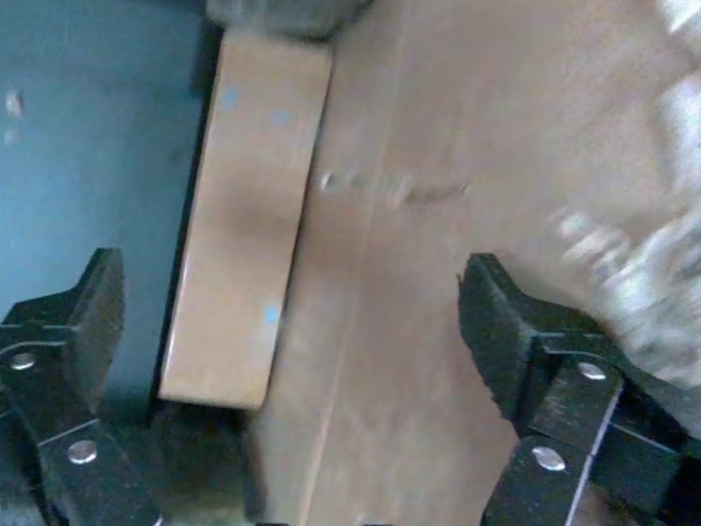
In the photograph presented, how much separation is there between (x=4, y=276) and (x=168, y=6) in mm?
170

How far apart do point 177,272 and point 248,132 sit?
3.68 inches

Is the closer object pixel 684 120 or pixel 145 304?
pixel 684 120

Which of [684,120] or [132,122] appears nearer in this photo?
[684,120]

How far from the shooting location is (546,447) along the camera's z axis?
0.09m

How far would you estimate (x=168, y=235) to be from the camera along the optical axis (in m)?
0.34

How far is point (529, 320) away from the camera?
128mm

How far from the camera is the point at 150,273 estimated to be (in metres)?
0.34

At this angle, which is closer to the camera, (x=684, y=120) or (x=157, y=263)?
(x=684, y=120)

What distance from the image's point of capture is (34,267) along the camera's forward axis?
1.050 feet

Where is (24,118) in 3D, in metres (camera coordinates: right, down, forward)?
(-0.173, -0.077, 0.306)

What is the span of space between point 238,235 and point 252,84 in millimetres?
70

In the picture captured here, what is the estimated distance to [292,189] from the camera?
288mm

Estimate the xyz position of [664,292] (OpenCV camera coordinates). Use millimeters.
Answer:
(58, 5, 126)

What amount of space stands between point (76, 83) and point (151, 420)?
0.20 metres

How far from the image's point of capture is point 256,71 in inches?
10.91

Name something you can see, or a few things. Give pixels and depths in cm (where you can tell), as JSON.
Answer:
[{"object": "carton wall", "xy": [418, 181]}, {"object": "box", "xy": [243, 238], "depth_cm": 28.7}]

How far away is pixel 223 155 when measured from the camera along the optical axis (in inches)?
10.98
